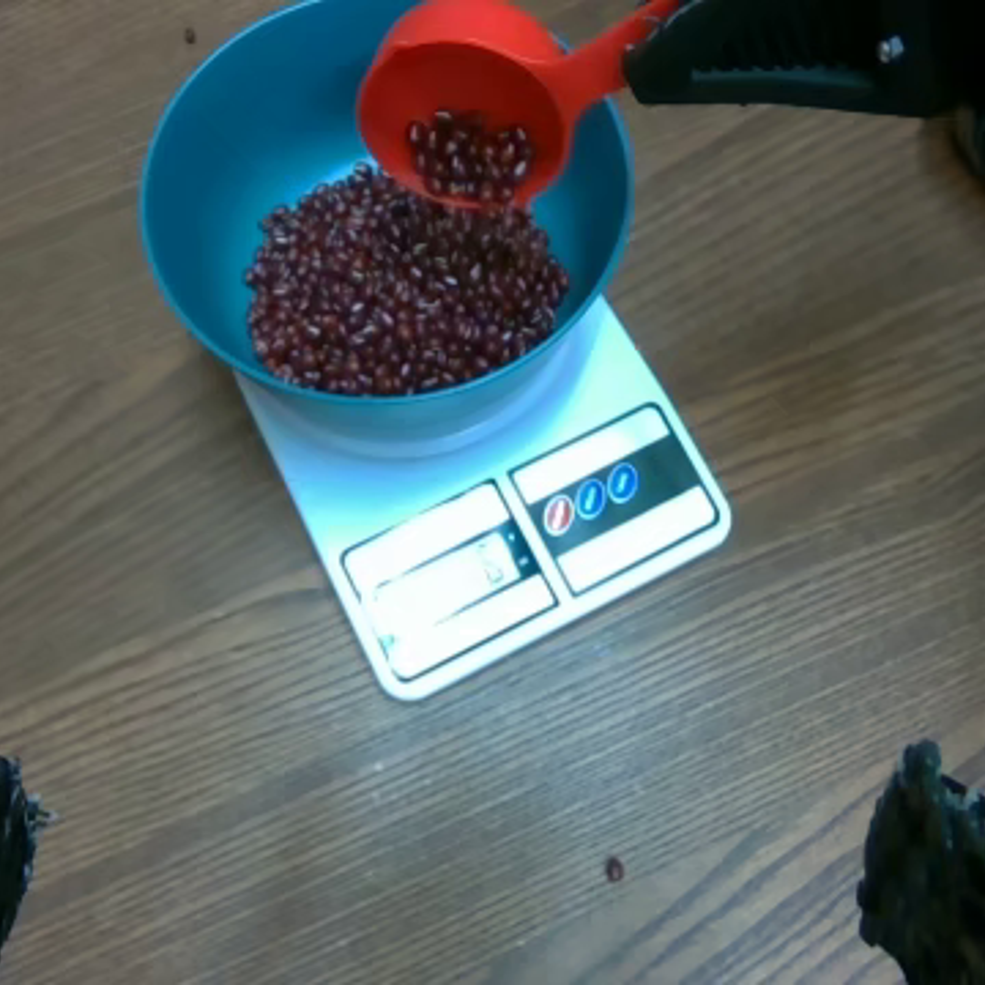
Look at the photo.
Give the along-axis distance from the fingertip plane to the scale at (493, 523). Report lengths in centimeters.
23.7

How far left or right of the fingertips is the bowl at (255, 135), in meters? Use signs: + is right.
-0.081

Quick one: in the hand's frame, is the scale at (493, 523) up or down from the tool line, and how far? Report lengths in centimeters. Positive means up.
-9.1

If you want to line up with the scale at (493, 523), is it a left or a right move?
right

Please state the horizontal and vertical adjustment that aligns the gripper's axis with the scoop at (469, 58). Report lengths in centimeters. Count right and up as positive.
(0.2, 7.3)

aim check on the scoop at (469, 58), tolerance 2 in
No

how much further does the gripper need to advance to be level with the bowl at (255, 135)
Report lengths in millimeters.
303

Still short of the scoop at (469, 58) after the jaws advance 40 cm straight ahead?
No

